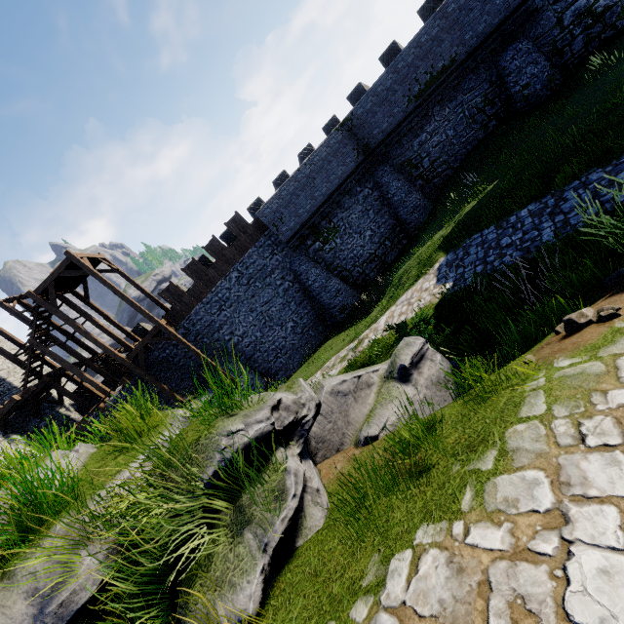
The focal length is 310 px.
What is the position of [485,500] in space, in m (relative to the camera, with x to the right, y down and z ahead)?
(1.11, 1.21, 2.00)

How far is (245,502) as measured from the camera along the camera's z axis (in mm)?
2941

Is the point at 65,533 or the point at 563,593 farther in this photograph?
the point at 65,533

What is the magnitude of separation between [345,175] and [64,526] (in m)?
21.0

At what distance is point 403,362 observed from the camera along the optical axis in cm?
464

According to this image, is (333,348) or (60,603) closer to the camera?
(60,603)

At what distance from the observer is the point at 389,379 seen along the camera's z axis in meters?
4.76

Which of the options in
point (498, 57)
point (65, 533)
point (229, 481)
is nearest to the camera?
point (229, 481)

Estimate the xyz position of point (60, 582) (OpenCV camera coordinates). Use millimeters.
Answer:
(-2425, 2613, 3014)

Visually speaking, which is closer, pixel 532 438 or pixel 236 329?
pixel 532 438

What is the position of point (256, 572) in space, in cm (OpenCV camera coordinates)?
(-44, 207, 248)

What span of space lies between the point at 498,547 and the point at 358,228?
21.3 meters

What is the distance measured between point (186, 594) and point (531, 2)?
2327cm

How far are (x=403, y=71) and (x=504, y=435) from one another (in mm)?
20996

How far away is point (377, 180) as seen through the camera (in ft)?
69.1

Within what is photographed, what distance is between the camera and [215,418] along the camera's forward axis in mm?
3729

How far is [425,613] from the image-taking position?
1617 millimetres

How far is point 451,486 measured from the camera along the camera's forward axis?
236 centimetres

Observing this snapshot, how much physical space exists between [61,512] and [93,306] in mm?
21406

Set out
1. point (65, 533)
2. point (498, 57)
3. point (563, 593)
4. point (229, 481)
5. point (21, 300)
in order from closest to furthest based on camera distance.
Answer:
point (563, 593) → point (229, 481) → point (65, 533) → point (498, 57) → point (21, 300)

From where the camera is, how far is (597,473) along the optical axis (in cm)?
180

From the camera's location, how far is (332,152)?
20016 millimetres

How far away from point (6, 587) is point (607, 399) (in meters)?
5.47
